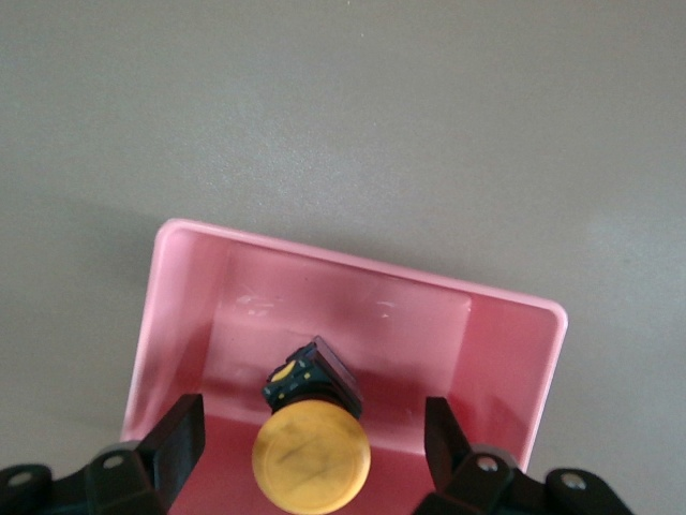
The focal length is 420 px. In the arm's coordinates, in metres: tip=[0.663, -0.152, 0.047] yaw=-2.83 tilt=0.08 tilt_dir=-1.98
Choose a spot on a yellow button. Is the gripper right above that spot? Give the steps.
Yellow button: pixel (312, 456)
Spot straight below the gripper: (318, 410)
Offset right in the image ≈ -0.002 m
Offset up in the image ≈ -0.003 m
Image right, in the arm's axes = (cos(yaw), sin(yaw)) = (cos(-2.83), sin(-2.83)) = (-0.952, -0.307)
Image up, in the arm's axes = (-sin(yaw), cos(yaw)) = (0.307, -0.952)
Move = offset right × image right + offset up × image up = -0.002 × (-0.952, -0.307) + (-0.003) × (0.307, -0.952) = (0.001, 0.003) m
New position = tip + move = (0.663, -0.152) + (0.001, 0.003) = (0.664, -0.149) m
Length of the move = √(0.001² + 0.003²) = 0.003 m
Lined up (within 0.02 m)? 0.003 < 0.02, so yes
